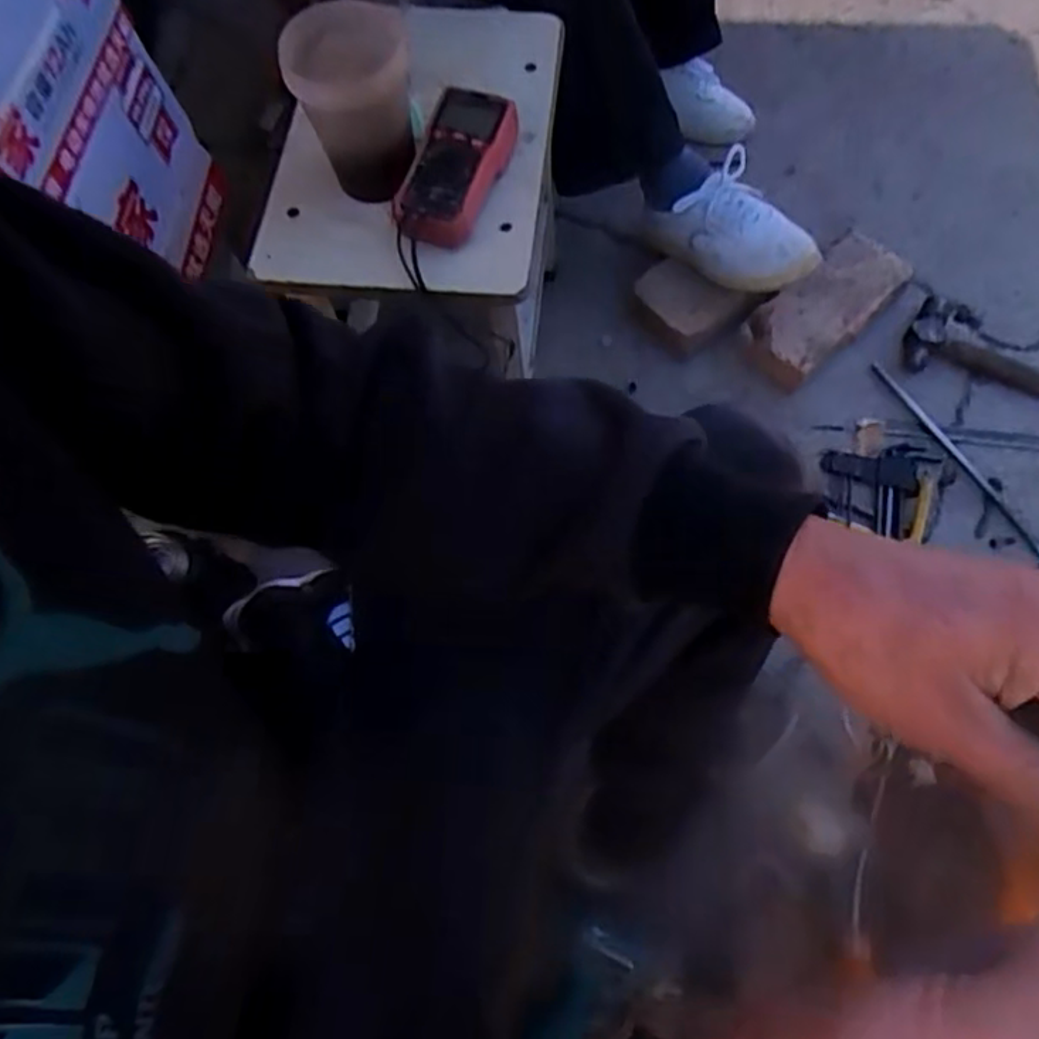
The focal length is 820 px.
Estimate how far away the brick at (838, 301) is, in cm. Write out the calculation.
Opposite edges: (758, 368), (892, 251)
Actual span ≈ 22.9 cm
Span in pixels = √((892 - 758)² + (368 - 251)²) = 178 px
Distance = focal length · actual span / span in pixels = 820 · 22.9 / 178 = 105.5 cm
